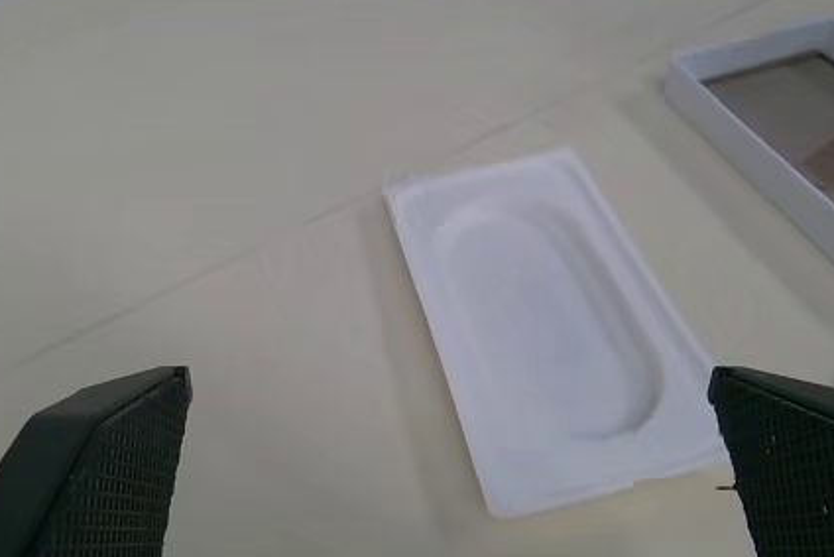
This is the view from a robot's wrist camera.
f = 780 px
Not the length, the width: how wide is the white insert near <575, 369>? Report lengths in mm. No need to be exact. I'd estimate 81 mm.
From the camera, how far is the white insert near <575, 369>? Report lengths in mm. No need to be exact. Roughly 254 mm from the viewpoint.
